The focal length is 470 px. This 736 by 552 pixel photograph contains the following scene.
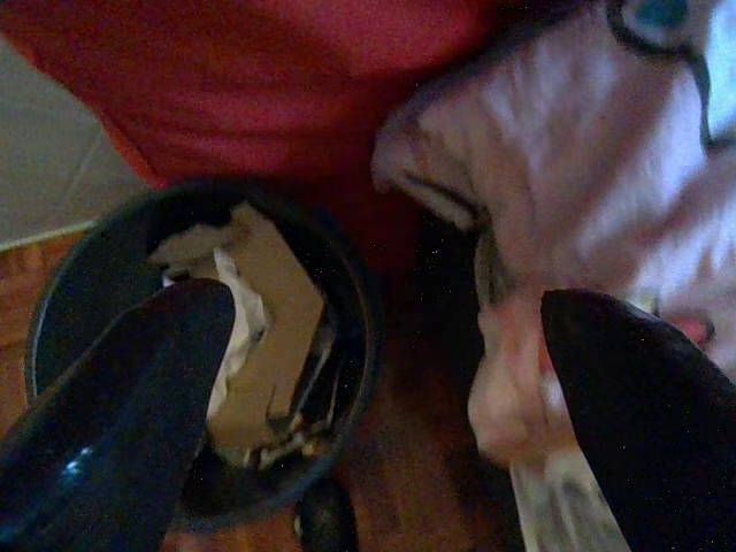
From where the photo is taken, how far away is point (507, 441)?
0.884ft

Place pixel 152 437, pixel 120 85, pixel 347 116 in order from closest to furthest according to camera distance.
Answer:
1. pixel 152 437
2. pixel 120 85
3. pixel 347 116

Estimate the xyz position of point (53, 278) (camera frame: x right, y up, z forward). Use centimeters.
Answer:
(-27.3, -0.4, 39.5)

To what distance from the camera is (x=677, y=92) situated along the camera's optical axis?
0.26m

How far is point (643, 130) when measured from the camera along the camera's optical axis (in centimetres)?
26.2

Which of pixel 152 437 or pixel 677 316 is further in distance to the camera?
pixel 677 316

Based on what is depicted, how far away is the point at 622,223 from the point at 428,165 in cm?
17.3

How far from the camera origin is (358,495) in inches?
24.38

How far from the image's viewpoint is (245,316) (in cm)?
50.8

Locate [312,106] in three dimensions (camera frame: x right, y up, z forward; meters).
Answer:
(-0.042, 0.127, 0.346)

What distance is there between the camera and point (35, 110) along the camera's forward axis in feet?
1.57

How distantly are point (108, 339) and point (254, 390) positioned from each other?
42.0cm

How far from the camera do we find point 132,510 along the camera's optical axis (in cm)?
6.3

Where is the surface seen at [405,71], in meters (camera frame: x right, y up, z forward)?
(0.027, 0.147, 0.332)

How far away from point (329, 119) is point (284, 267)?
0.17 meters

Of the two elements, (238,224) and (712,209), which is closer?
(712,209)

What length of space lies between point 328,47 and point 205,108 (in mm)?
103

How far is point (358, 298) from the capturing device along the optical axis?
0.41 m

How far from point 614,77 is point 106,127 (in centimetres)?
38.7

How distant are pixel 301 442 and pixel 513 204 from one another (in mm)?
303

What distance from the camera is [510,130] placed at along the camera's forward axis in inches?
11.90

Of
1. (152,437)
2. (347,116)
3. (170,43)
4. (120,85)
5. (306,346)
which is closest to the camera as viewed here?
(152,437)

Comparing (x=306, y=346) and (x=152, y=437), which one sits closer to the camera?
(x=152, y=437)
